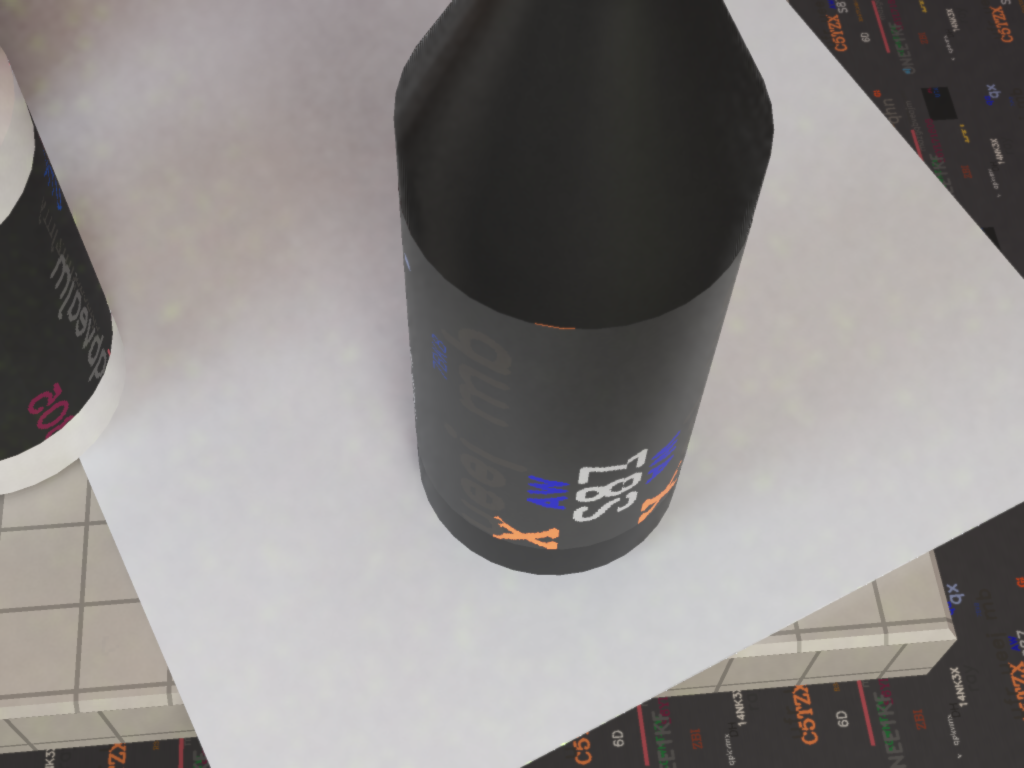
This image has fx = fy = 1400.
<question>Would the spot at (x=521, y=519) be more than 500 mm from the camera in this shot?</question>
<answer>no</answer>
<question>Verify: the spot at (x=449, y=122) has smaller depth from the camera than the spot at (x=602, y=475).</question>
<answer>yes</answer>
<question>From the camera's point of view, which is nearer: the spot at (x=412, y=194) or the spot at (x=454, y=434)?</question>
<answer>spot at (x=412, y=194)</answer>
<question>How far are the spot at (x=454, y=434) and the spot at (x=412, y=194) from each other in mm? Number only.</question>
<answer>66</answer>
